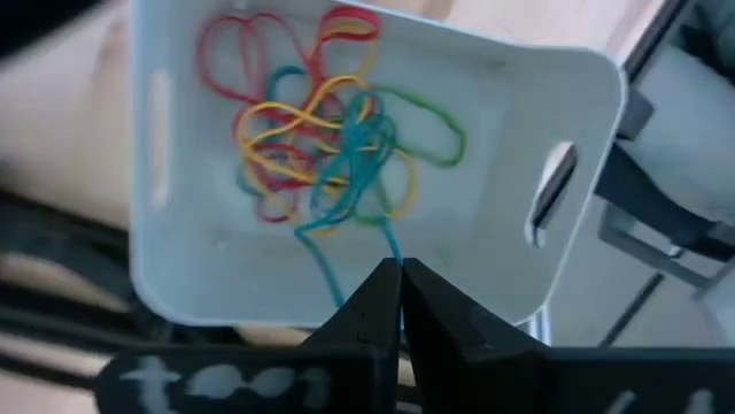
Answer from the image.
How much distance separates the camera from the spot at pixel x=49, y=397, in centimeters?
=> The camera is 23.9 cm from the spot at pixel x=49, y=397.
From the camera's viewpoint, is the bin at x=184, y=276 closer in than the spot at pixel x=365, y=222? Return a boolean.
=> True
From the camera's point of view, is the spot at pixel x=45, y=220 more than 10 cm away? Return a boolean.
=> True
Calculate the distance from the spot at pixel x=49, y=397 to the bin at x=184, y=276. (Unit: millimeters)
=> It comes to 163 mm.
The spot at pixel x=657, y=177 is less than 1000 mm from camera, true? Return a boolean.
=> True
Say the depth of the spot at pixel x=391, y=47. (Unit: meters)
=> About 0.213 m from the camera.
